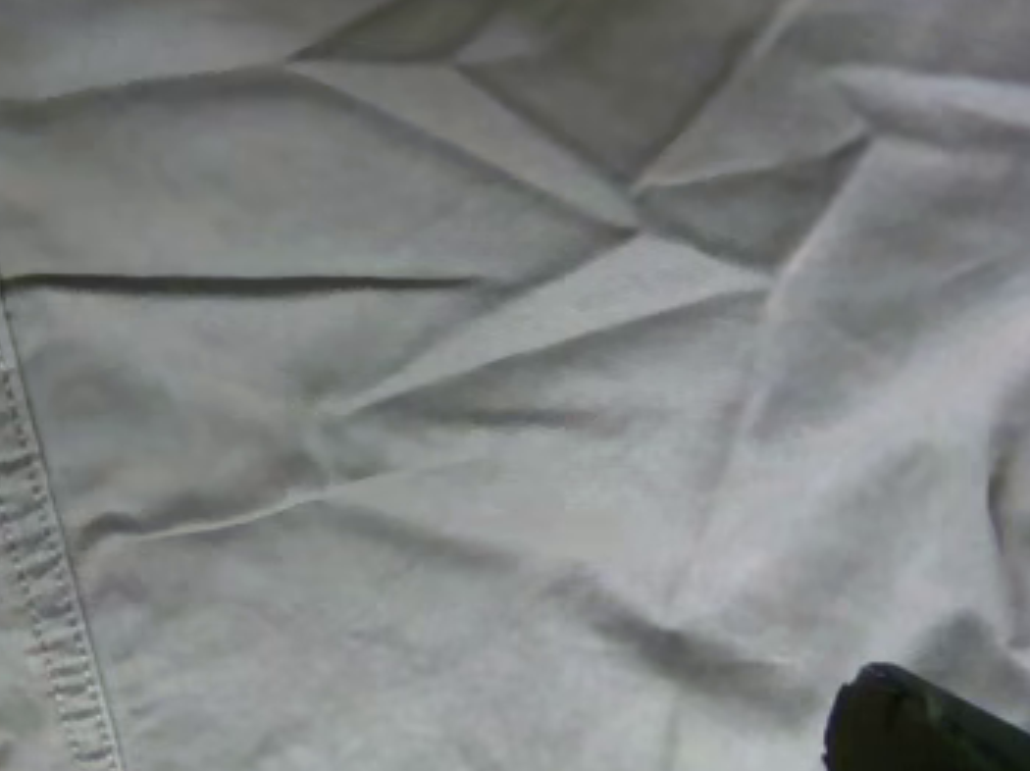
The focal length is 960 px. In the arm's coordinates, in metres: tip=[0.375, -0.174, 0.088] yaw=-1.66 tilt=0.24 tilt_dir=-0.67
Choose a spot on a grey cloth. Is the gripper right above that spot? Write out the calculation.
Grey cloth: at (563, 275)
Spot straight below the gripper: (317, 431)
Error right in the image ≈ 0.046 m
Error up in the image ≈ 0.031 m
Image right, in the arm's axes = (cos(yaw), sin(yaw)) = (cos(-1.66), sin(-1.66)) = (-0.089, -0.996)
Image up, in the arm's axes = (-sin(yaw), cos(yaw)) = (0.996, -0.089)
Move = error right * image right + error up * image up = 0.046 * (-0.089, -0.996) + 0.031 * (0.996, -0.089) = (0.027, -0.049) m
New position = tip + move = (0.375, -0.174) + (0.027, -0.049) = (0.402, -0.223) m
Length of the move = sqrt(0.027^2 + (-0.049)^2) = 0.056 m
Lined up (within 0.02 m)? 0.056 >= 0.02, so no
